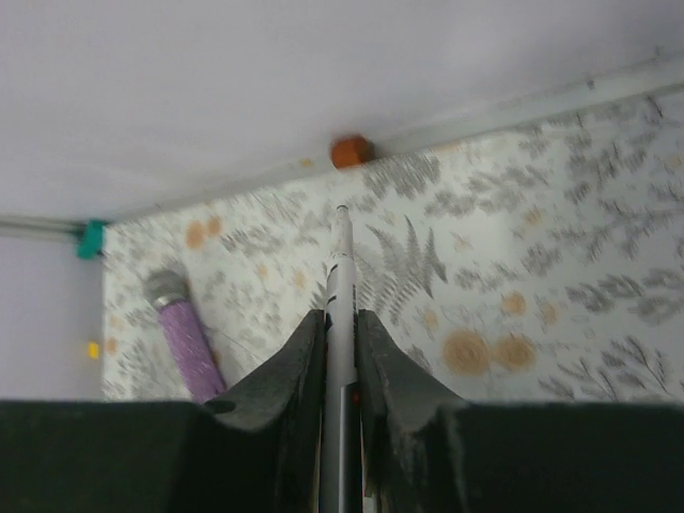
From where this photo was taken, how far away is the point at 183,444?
3.2 centimeters.
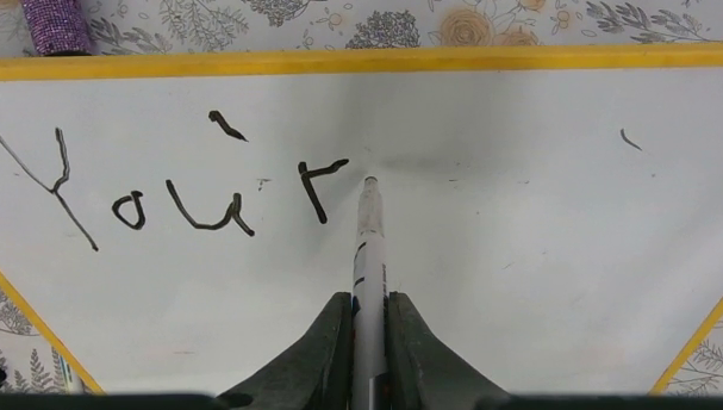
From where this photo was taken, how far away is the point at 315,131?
18.0 centimeters.
